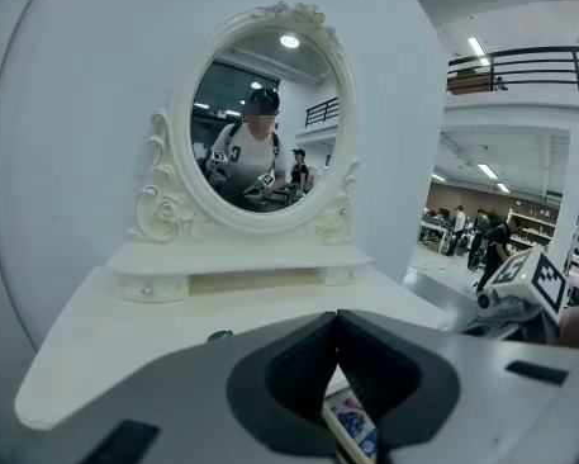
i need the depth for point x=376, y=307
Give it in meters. About 0.498m.
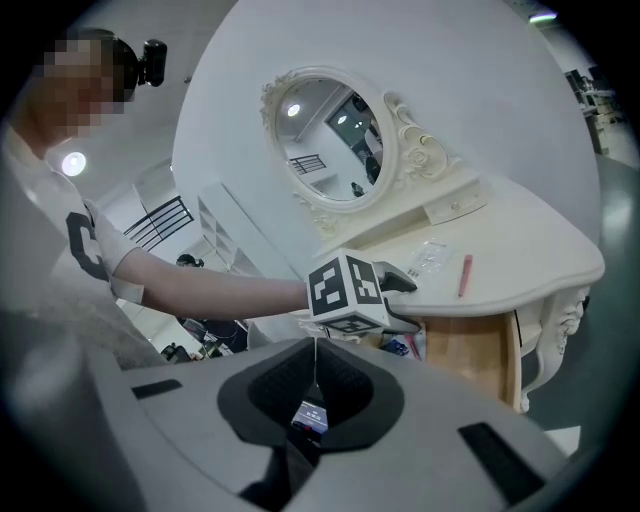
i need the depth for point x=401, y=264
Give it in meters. About 0.365m.
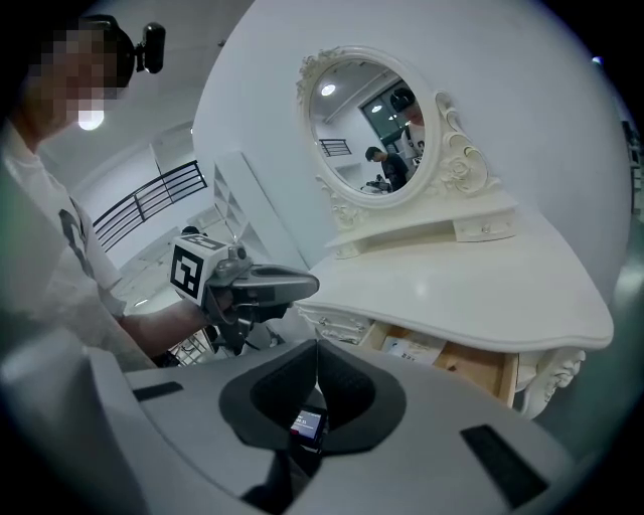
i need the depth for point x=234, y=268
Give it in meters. About 0.188m.
